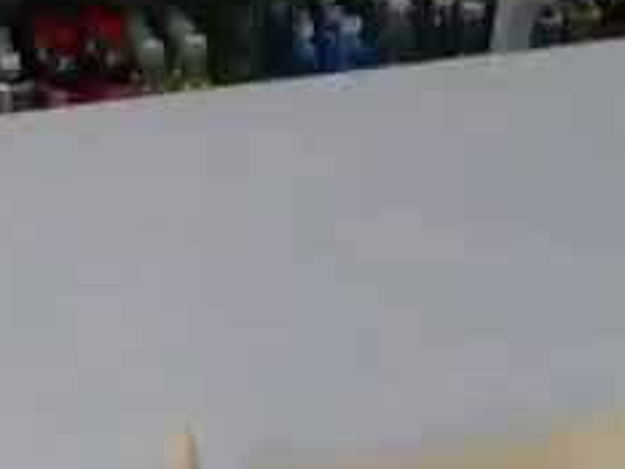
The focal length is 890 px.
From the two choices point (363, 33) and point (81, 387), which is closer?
point (81, 387)

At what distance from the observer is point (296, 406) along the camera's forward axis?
0.344 meters

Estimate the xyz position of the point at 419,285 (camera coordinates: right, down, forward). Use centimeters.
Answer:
(4.7, 2.4, 42.8)

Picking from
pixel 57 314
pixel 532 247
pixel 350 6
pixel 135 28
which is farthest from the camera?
pixel 350 6

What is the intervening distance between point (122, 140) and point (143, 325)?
202mm

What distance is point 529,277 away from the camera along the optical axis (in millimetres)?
442

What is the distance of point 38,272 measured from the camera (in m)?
0.412

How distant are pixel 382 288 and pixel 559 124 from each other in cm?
23.4

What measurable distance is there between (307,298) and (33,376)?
131 mm

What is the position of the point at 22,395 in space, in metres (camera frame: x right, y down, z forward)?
(-0.114, 0.063, 0.333)

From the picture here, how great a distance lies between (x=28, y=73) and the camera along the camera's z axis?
1.342m

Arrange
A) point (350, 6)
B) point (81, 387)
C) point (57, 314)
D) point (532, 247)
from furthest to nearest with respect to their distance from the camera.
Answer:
1. point (350, 6)
2. point (532, 247)
3. point (57, 314)
4. point (81, 387)

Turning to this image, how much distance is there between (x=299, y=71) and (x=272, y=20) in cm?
12.9

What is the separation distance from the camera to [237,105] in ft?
1.996

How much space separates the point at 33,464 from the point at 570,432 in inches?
7.71

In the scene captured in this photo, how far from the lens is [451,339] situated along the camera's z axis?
0.393m

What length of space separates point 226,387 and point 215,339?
0.033 metres

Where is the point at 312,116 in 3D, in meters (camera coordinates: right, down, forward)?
(-0.003, -0.076, 0.600)

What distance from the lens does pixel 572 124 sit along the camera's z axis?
23.76 inches

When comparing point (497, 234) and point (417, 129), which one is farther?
point (417, 129)

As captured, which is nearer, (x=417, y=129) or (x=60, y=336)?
(x=60, y=336)

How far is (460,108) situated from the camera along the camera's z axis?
619mm

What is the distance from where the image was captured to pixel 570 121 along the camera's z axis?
0.608 m
